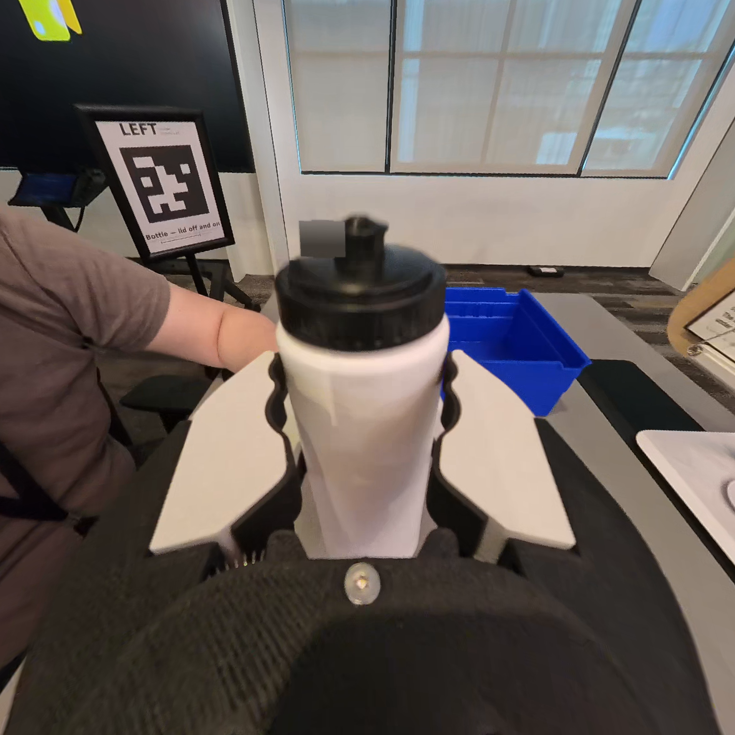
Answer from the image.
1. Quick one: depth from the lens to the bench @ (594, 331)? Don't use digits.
sixty-one centimetres
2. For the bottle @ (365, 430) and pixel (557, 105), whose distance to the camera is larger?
pixel (557, 105)
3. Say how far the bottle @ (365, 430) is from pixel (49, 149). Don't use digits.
one hundred ninety-one centimetres
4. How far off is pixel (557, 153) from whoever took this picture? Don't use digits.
two hundred forty-five centimetres
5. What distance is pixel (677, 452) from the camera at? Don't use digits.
thirty-eight centimetres
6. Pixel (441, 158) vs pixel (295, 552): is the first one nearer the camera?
nope
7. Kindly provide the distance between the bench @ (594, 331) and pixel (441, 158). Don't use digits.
two hundred forty-eight centimetres
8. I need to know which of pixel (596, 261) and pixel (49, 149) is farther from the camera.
pixel (596, 261)
